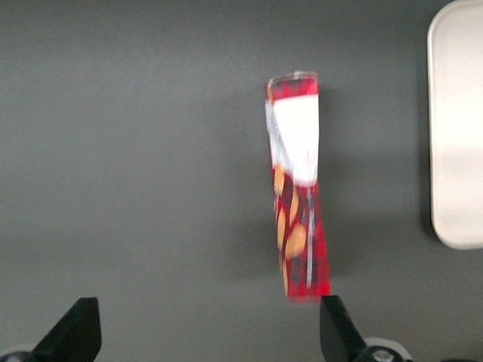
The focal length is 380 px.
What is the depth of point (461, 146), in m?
0.419
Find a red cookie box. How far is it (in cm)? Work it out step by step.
Position in the image: (296, 193)
Edges: (290, 77), (304, 300)
Size in the image = √((304 - 290)² + (300 - 77)²) = 223 px
Real size ≈ 20.7 cm
Distance = focal length · real size / size in the image = 380 · 20.7 / 223 = 35.3 cm
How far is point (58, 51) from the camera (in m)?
0.428
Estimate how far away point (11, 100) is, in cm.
44.3
